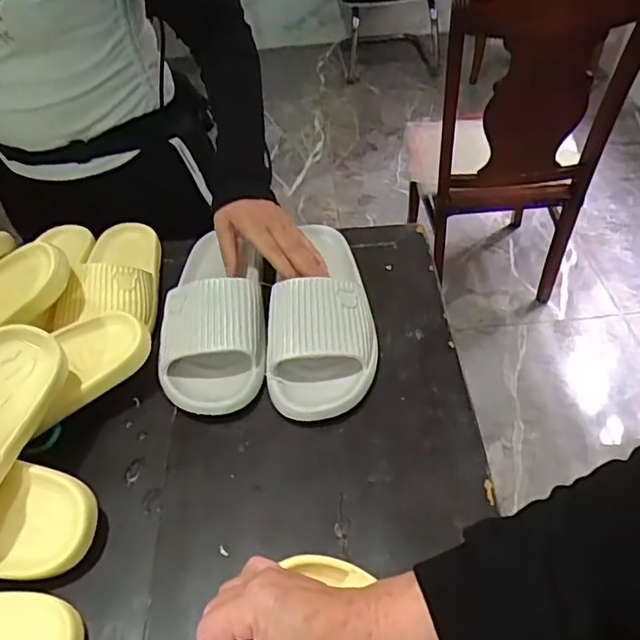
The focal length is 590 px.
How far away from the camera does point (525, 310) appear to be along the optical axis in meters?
1.899

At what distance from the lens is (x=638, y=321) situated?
187.3 centimetres

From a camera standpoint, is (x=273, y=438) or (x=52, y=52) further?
(x=52, y=52)

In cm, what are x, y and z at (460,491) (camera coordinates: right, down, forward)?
(12.0, 14.6, 50.5)

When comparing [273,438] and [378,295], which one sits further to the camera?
[378,295]

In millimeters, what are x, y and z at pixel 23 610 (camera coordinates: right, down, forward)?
(-215, 210, 429)

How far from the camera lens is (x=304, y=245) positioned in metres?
0.657

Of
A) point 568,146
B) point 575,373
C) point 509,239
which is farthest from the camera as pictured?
point 509,239

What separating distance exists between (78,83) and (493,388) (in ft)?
4.392

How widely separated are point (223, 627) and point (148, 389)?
11.62 inches

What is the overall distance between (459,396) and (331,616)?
290 millimetres

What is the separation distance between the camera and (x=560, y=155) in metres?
1.540

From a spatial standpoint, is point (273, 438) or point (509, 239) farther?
point (509, 239)

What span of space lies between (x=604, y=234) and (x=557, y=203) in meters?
0.674

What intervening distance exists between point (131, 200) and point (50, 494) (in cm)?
48.7

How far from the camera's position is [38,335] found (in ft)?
1.726

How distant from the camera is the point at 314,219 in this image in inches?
93.17

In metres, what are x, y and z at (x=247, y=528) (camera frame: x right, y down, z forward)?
(-0.060, 0.171, 0.486)

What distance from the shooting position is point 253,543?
477 mm

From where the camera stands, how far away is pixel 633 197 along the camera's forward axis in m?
2.349

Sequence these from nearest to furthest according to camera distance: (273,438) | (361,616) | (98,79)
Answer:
(361,616), (273,438), (98,79)

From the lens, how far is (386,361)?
606mm

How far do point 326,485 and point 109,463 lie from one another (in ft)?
0.665
